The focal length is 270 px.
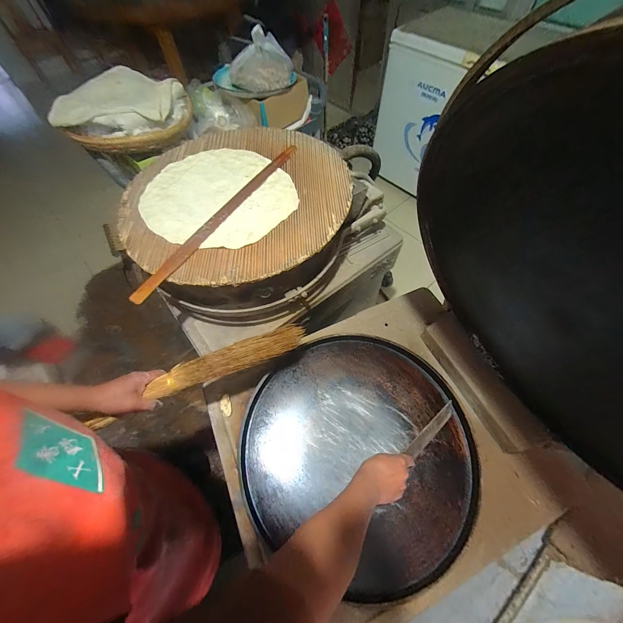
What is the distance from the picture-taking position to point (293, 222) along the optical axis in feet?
2.35

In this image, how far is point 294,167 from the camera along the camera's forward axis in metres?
0.84

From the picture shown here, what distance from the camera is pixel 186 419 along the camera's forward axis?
55.04 inches

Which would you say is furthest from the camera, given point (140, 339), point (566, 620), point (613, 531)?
point (140, 339)

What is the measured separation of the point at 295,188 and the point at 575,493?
1.05 meters

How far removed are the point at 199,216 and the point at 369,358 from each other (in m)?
0.59

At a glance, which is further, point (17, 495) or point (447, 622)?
point (447, 622)

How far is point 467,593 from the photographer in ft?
2.36

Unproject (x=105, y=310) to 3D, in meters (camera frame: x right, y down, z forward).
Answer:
(-1.366, -0.007, 1.802)

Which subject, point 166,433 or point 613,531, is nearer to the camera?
point 613,531

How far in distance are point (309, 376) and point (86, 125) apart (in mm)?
1113

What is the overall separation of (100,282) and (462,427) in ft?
7.57

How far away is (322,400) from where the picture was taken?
0.69m

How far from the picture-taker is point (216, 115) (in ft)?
4.18

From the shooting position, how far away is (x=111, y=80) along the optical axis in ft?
3.24

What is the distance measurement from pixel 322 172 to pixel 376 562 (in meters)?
0.98

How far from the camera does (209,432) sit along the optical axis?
1354mm

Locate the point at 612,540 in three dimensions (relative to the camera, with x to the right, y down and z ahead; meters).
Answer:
(0.674, 0.514, 0.609)

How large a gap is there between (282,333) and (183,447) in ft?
3.52

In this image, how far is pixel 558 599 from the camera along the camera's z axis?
553 millimetres

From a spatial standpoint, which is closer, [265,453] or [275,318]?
[265,453]

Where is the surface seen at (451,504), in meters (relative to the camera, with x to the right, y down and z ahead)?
(0.293, 0.402, 0.566)

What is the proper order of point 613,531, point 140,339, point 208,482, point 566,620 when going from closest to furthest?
point 566,620, point 613,531, point 208,482, point 140,339
